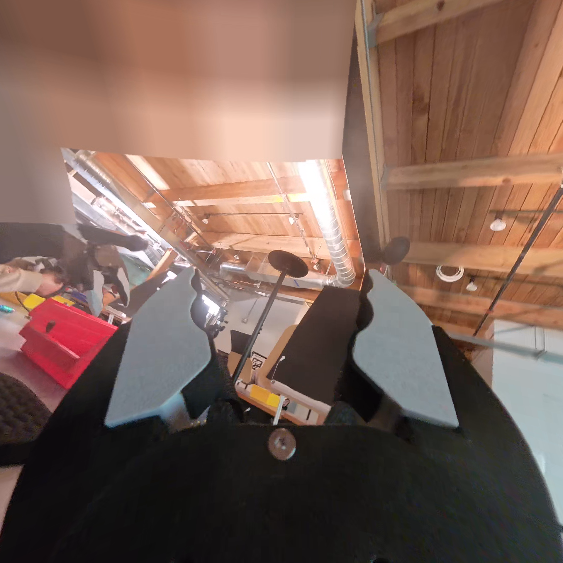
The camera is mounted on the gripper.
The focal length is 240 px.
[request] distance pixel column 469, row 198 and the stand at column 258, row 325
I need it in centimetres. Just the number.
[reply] 266.4
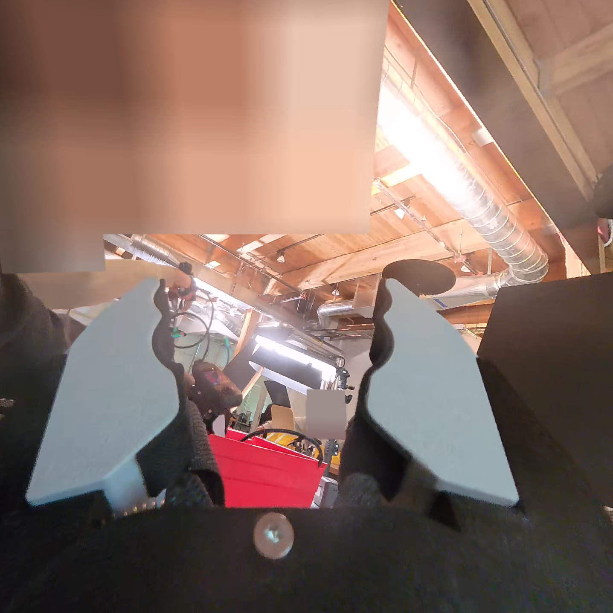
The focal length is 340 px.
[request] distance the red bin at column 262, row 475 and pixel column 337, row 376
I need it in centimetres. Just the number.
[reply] 58.7
